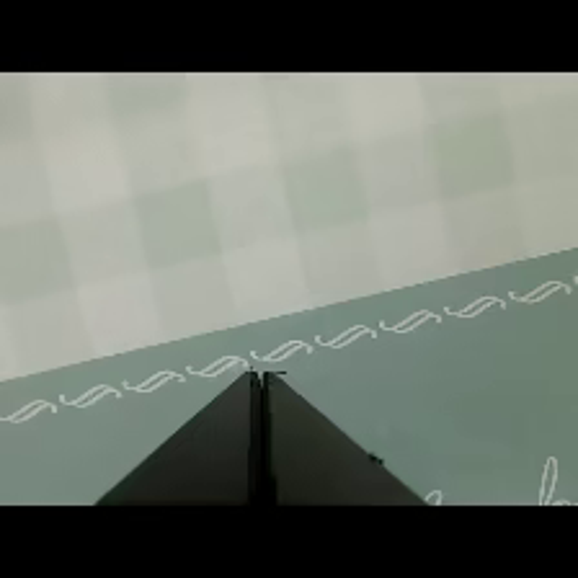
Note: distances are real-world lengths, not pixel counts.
Q: How far apart, point to point, are the point at (390,287) and the point at (202,300)?
A: 10 cm
Q: Work out how far the point at (202,300) is from the camera's viewpoint.
A: 33 cm
Q: Estimate how far the point at (411,429) lies from the point at (380,274) in the physical scene.
A: 9 cm
Q: Find the depth of the point at (538,406).
A: 33 cm
Q: What is the distance between the camera and the point at (411,429)?
A: 33 cm
